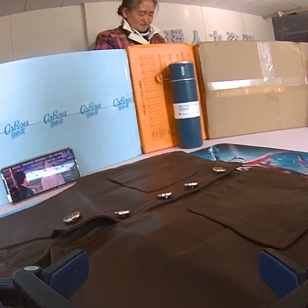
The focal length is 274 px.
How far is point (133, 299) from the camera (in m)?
0.183
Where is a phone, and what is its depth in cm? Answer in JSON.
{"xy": [41, 173], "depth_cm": 49.3}
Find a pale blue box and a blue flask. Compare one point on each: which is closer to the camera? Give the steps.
Pale blue box: pixel (35, 124), depth ≈ 48.5 cm
Blue flask: pixel (184, 103), depth ≈ 64.8 cm
Comparison: 48.5 < 64.8
Closer to the camera: pale blue box
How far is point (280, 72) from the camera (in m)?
0.725
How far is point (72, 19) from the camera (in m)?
3.463
